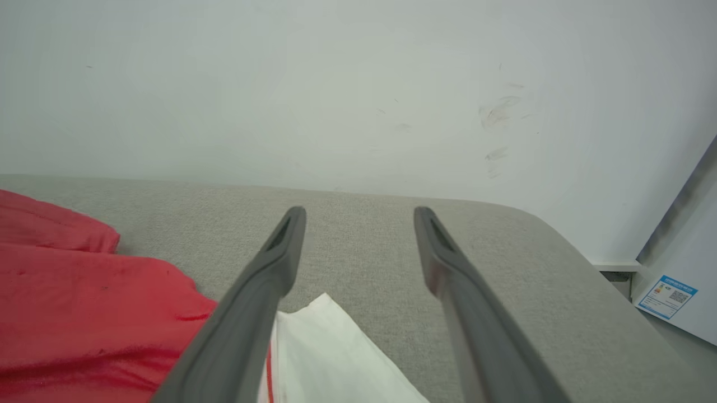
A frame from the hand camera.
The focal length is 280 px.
<question>Using depth, how far is point [67, 37] from point [296, 98]?
A) 22.3 cm B) 46.5 cm</question>
<answer>B</answer>
<question>What's nearer the camera in this picture, point [422, 299] or point [67, 37]?
A) point [67, 37] B) point [422, 299]</question>
<answer>B</answer>
<question>How far is point [413, 32] from where the picture was taken?
A) 103.2 cm B) 50.2 cm</question>
<answer>B</answer>
<question>Point [296, 98] — depth?
A) 55.5 cm B) 120.0 cm C) 25.7 cm D) 11.9 cm</question>
<answer>A</answer>
<question>Which is at a greater distance from the camera, point [527, 187] or point [127, 252]?
A) point [127, 252] B) point [527, 187]</question>
<answer>B</answer>
<question>need distance point [127, 252] to point [653, 36]
A) 93.6 cm B) 176.7 cm C) 333.5 cm</question>
<answer>A</answer>
<question>What is the Euclidean distance between point [413, 32] and point [527, 187]?
A) 31.1 cm B) 21.7 cm C) 44.5 cm</question>
<answer>C</answer>
